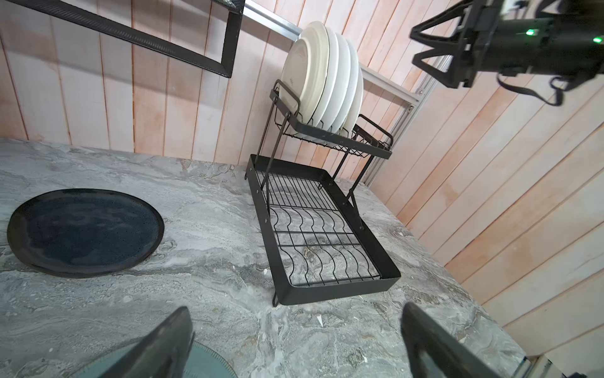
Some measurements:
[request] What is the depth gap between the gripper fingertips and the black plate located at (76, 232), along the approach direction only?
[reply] 21.7 centimeters
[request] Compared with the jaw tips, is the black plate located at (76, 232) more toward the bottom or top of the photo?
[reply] Top
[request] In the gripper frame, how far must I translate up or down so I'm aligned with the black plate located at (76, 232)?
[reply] 11.1 centimeters down
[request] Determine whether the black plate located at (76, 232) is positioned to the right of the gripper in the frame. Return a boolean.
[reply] False
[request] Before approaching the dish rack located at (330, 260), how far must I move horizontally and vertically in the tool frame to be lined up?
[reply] 8.9 centimeters to the right, 27.7 centimeters down
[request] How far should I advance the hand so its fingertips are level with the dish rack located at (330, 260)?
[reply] 33.2 centimeters
